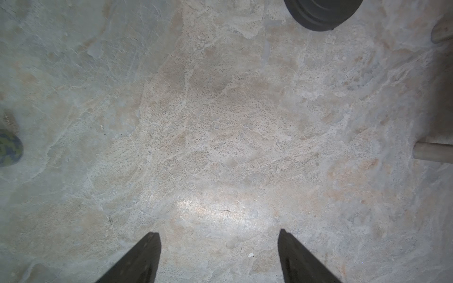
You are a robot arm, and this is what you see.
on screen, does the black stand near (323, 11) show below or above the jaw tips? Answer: The black stand near (323, 11) appears above the jaw tips in the image.
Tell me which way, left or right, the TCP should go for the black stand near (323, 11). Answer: Going by the photo, right.
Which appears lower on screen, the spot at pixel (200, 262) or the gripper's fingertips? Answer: The spot at pixel (200, 262) is lower in the picture.
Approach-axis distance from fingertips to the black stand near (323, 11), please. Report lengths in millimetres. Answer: About 171mm, forward only.
